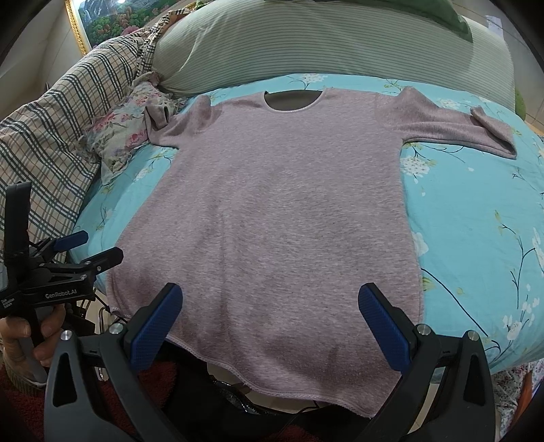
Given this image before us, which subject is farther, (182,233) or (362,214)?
(182,233)

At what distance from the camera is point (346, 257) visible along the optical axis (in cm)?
19.4

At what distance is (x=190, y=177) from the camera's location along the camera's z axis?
37.2cm

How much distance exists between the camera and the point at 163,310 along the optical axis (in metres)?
0.086

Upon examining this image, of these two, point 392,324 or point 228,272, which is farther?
point 228,272

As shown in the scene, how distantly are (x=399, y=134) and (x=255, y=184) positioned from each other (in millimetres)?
263

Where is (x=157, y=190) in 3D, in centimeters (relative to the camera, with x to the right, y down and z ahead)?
(-22.3, -6.8, 37.3)

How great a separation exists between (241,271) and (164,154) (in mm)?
442

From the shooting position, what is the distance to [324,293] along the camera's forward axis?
0.183 metres

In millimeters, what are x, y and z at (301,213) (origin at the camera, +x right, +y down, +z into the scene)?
(40, -13, 255)

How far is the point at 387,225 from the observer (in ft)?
0.627

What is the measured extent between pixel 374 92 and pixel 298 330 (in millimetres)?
515

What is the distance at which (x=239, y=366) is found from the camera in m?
0.164

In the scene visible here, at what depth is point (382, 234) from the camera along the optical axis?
0.615ft

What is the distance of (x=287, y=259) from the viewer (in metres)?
0.223

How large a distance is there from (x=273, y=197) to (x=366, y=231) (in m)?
0.134

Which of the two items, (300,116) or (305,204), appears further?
(300,116)
